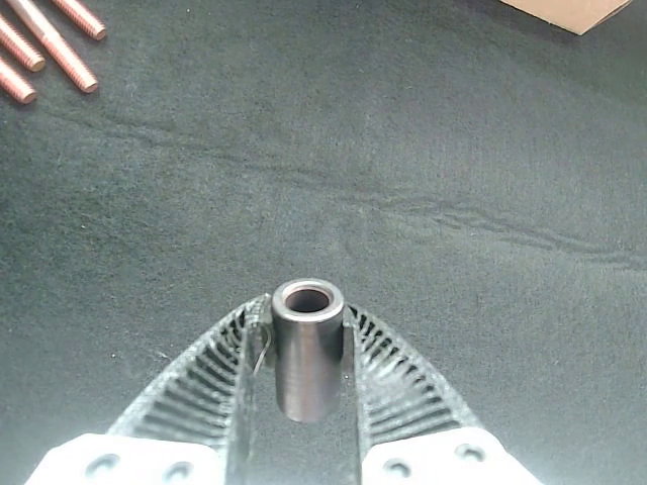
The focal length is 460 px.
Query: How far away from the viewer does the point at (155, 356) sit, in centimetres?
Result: In this image, the depth of the point at (155, 356) is roughly 22.6 cm.
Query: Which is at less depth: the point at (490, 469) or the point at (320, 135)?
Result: In this photo, of the point at (490, 469) and the point at (320, 135), the one closer to the camera is the point at (490, 469).
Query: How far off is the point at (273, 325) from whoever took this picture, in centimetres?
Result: The image puts the point at (273, 325) at a depth of 12.3 cm.
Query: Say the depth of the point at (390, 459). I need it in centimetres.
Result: The point at (390, 459) sits 7.6 cm from the camera.
